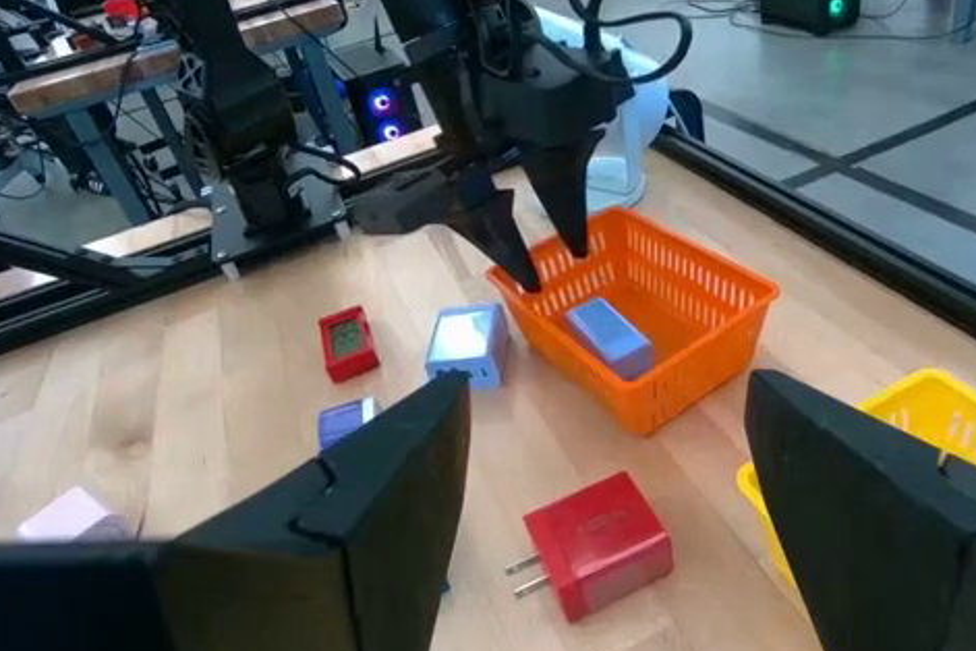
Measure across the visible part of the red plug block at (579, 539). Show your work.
True size ≈ 5.0 cm
Edges: (560, 500), (611, 602)
Size in the image = sqrt((611 - 560)^2 + (602 - 500)^2) = 114 px
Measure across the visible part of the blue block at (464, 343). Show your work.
True size ≈ 4.8 cm
Edges: (432, 339), (504, 348)
Size in the image = sqrt((504 - 432)^2 + (348 - 339)^2) = 73 px
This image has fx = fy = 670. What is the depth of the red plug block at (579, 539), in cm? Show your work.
Depth = focal length * true size / size in the image = 670 * 5.0 / 114 = 29.4 cm
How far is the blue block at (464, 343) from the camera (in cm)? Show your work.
Depth = focal length * true size / size in the image = 670 * 4.8 / 73 = 44.1 cm
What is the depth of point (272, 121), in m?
0.58
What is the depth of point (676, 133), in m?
0.65
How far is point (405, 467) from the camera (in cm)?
7.3
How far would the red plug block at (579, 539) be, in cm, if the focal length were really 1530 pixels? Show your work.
Depth = focal length * true size / size in the image = 1530 * 5.0 / 114 = 67.1 cm
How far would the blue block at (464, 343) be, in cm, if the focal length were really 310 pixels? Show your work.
Depth = focal length * true size / size in the image = 310 * 4.8 / 73 = 20.4 cm
